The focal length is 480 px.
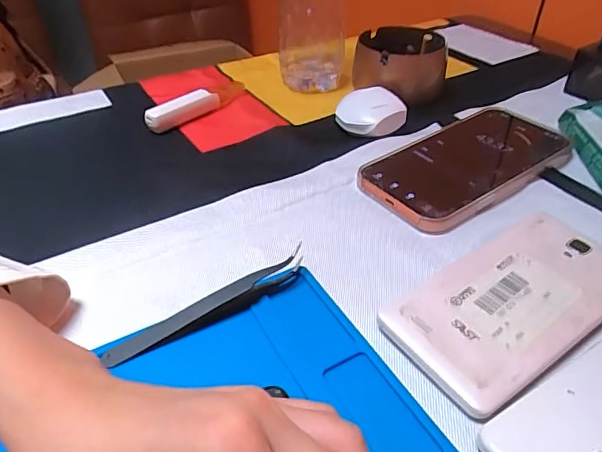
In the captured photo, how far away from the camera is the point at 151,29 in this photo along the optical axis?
4.097 feet

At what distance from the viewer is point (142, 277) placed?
0.324 m

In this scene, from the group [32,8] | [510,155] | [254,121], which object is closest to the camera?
[510,155]

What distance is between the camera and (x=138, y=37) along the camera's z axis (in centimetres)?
129.8

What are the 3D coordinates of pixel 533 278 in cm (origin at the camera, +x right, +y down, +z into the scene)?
(12.7, 2.9, 26.4)

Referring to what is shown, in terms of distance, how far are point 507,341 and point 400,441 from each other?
74 mm

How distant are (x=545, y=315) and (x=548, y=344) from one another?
1.8cm

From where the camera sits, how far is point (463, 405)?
0.214 m

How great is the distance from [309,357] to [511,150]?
235 mm

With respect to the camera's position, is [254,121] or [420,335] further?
[254,121]

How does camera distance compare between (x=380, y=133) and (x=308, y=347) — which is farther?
(x=380, y=133)

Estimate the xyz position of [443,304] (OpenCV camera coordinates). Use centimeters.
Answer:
(7.5, 4.1, 25.1)

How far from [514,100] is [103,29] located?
117.2 cm

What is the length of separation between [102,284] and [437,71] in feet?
1.138

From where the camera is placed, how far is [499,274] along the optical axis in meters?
0.267

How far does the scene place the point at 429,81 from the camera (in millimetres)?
461

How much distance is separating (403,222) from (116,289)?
0.197m

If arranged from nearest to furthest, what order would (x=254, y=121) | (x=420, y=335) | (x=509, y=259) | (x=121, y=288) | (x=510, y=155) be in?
(x=420, y=335) → (x=509, y=259) → (x=121, y=288) → (x=510, y=155) → (x=254, y=121)

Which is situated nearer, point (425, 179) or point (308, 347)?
point (308, 347)

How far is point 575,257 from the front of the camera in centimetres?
27.6

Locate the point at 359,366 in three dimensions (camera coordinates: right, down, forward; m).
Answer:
(0.029, 0.068, 0.234)

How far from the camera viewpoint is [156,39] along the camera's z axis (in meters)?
1.288

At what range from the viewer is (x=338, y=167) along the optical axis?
37.7 centimetres
